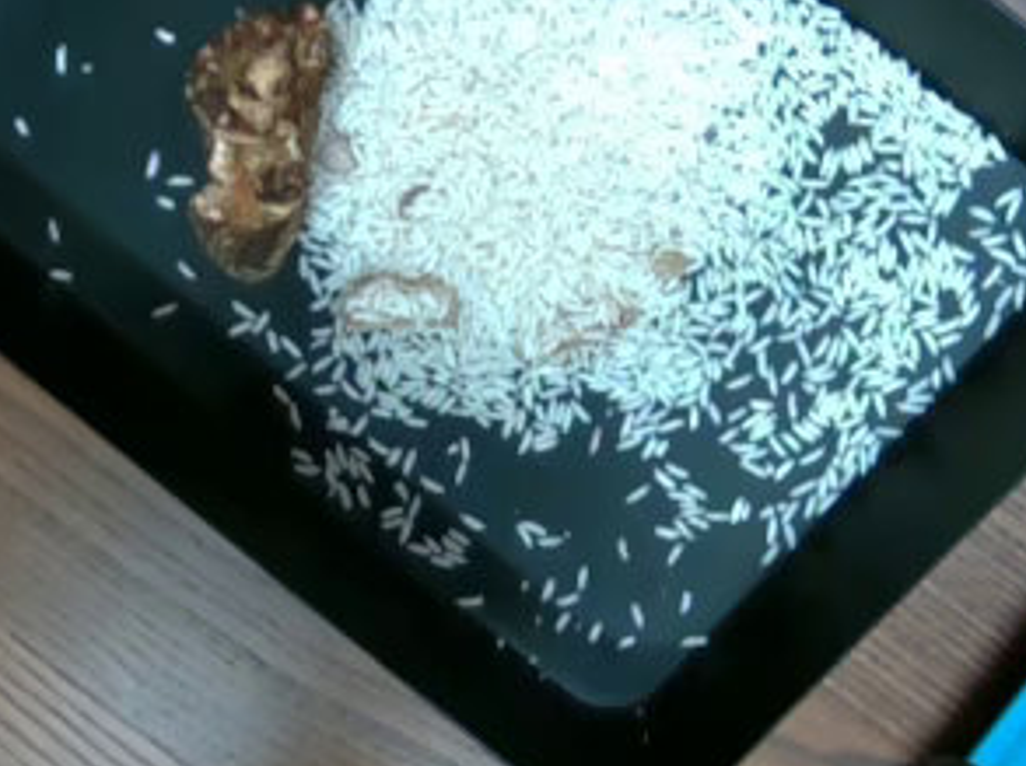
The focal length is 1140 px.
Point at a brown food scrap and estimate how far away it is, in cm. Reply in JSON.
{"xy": [264, 64], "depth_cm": 25.3}
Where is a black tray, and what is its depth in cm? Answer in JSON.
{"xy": [621, 732], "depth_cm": 28.7}
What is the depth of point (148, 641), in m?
0.317
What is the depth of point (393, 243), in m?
0.278
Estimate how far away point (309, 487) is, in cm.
29.5
